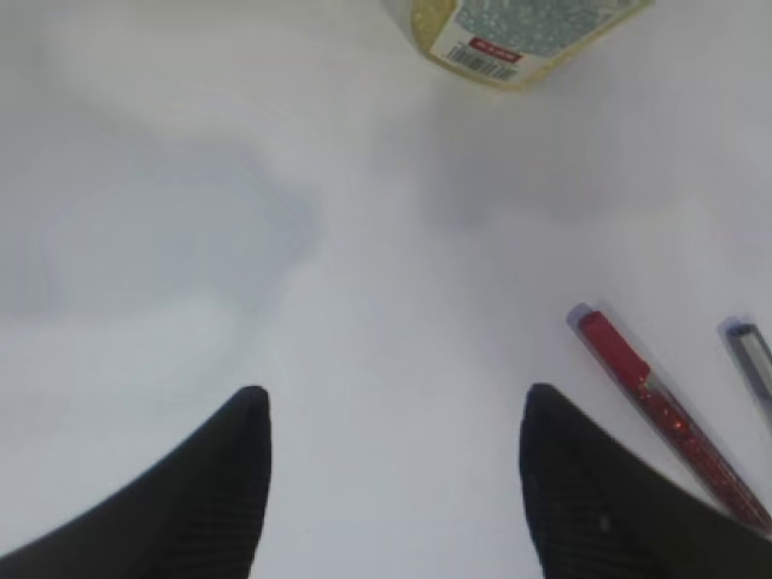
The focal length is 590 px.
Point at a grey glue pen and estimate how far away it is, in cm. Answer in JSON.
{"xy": [753, 363], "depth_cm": 25.4}
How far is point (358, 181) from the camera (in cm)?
23.4
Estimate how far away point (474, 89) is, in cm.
23.9
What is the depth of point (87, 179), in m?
0.219
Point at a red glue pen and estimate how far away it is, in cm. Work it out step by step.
Position in the image: (662, 415)
Edges: (577, 305), (758, 530)
Apparent size = sqrt((758 - 577)**2 + (530 - 305)**2) = 289 px
True size ~ 12.7 cm
Depth = focal length * true size / apparent size = 590 * 12.7 / 289 = 25.9 cm
